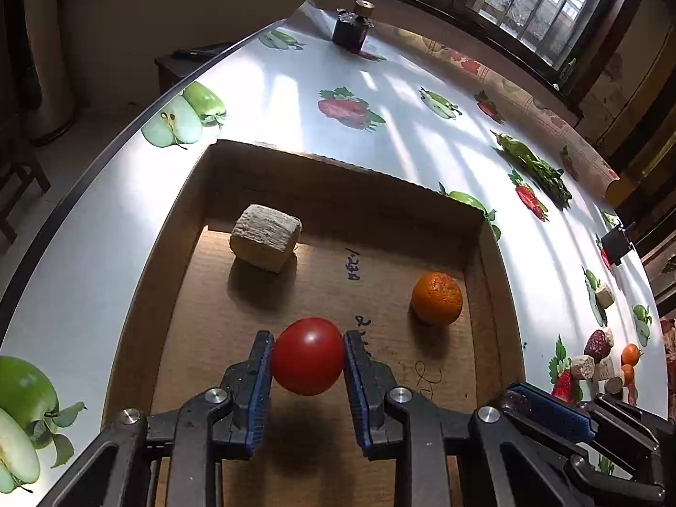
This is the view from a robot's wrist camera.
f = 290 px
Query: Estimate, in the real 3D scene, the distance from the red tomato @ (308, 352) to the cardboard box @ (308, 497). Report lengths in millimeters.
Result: 83 mm
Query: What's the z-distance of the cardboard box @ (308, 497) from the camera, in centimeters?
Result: 10.9 cm
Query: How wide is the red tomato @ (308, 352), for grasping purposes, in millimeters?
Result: 27 mm
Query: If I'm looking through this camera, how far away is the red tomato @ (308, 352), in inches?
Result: 4.0 in
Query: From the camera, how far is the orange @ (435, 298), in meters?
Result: 0.155 m
